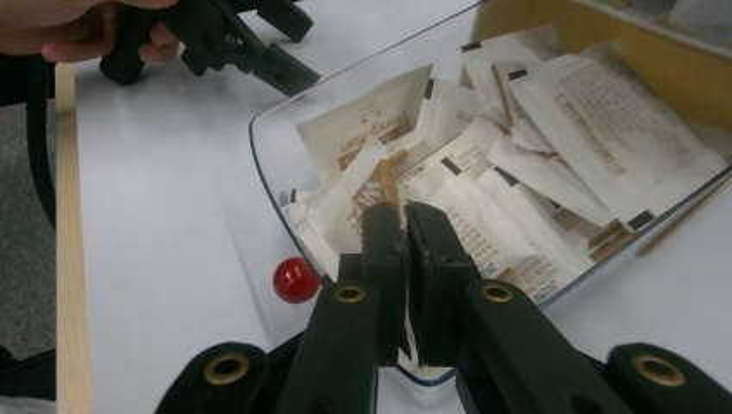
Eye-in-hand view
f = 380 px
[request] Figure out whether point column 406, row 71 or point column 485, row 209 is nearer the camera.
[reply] point column 485, row 209
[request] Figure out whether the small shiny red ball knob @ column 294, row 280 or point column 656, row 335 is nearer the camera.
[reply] small shiny red ball knob @ column 294, row 280
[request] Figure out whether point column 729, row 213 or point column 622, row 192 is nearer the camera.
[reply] point column 622, row 192
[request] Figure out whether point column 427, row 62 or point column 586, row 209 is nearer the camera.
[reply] point column 586, row 209
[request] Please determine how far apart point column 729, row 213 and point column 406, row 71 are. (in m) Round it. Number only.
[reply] 0.19
